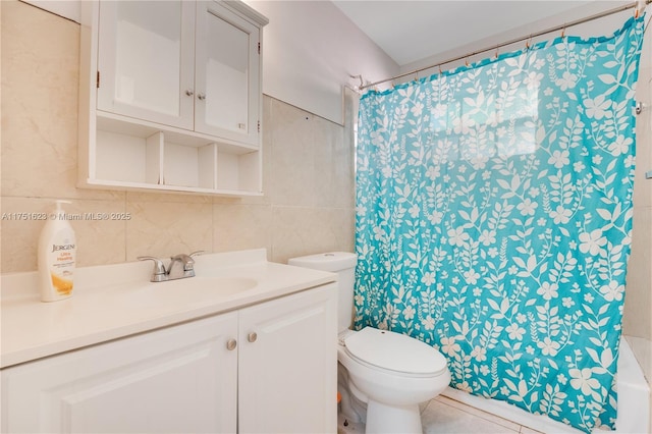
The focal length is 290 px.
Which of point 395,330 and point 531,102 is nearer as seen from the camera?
point 531,102

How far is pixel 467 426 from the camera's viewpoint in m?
1.47

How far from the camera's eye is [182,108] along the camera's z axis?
3.37 feet

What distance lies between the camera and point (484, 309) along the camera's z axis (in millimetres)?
1555

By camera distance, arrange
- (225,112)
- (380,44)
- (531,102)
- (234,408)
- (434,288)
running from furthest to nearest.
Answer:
(380,44) > (434,288) > (531,102) > (225,112) > (234,408)

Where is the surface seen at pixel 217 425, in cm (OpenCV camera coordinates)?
(-30, 57, 78)

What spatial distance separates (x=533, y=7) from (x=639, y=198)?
1355 mm

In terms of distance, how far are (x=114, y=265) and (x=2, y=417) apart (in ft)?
1.80

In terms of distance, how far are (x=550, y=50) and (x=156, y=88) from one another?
1756mm

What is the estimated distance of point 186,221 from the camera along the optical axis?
3.85 ft

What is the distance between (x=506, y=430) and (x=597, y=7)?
8.33ft

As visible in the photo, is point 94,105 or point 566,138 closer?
point 94,105

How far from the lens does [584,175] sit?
4.29 feet

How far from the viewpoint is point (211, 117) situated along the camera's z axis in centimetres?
111

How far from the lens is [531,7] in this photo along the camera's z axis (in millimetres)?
1871

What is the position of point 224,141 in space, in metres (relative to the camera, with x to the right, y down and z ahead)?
(-0.41, -0.30, 1.14)

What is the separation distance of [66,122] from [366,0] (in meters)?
1.79

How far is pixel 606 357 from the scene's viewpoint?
1.26 meters

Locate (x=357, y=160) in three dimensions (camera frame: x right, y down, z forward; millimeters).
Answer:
(222, -404, 2037)

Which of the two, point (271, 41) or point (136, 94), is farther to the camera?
point (271, 41)

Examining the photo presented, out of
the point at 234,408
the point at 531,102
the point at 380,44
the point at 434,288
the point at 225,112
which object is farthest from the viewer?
the point at 380,44

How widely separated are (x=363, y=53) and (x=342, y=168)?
36.3 inches

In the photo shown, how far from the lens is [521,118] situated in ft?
4.79
